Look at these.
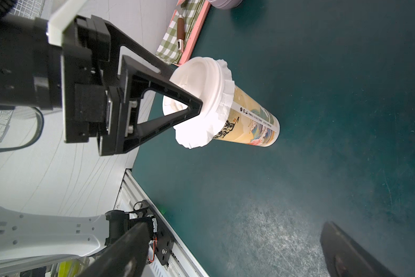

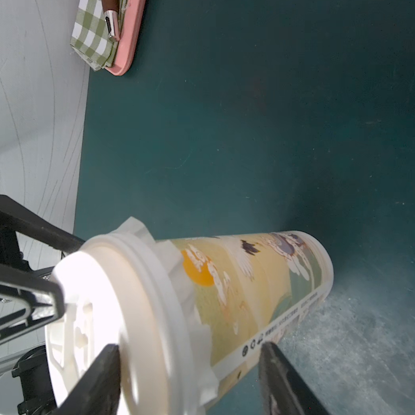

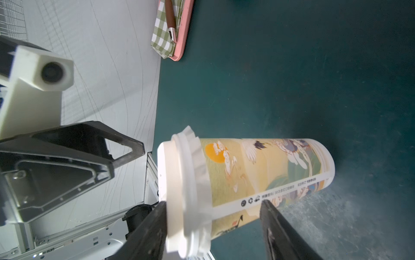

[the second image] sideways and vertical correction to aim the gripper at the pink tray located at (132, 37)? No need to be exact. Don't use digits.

left: eight centimetres; up: twelve centimetres

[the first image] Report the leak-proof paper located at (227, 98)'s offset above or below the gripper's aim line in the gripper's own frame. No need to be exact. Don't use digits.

up: three centimetres

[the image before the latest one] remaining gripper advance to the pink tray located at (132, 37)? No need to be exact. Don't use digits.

thirty-nine centimetres

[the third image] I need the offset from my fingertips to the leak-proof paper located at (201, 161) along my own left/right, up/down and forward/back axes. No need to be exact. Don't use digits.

left: one centimetre; up: three centimetres; forward: one centimetre

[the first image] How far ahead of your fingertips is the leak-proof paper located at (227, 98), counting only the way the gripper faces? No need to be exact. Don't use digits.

twelve centimetres

